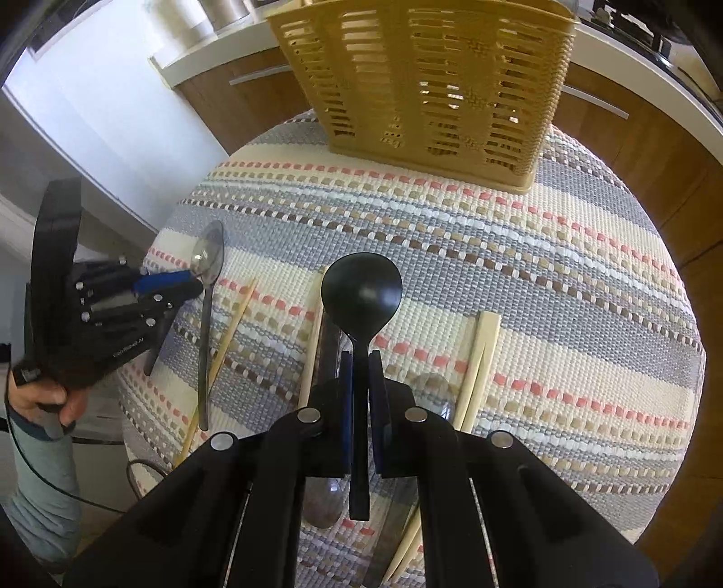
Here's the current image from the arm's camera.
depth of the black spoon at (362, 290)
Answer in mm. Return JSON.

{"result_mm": 123}

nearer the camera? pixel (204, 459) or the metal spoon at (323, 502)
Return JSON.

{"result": "pixel (204, 459)"}

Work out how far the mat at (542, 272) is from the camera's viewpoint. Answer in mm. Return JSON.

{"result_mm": 158}

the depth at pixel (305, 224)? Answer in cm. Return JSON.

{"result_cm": 21.1}

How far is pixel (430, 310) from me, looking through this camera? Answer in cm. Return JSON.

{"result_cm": 16.9}

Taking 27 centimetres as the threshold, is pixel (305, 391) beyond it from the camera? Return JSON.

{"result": false}

